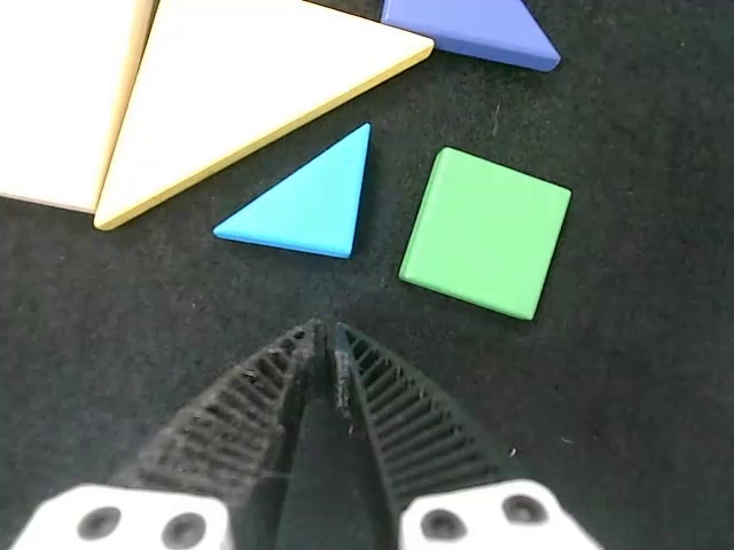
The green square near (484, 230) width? approx. 0.035 m
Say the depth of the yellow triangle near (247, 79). approx. 0.132 m
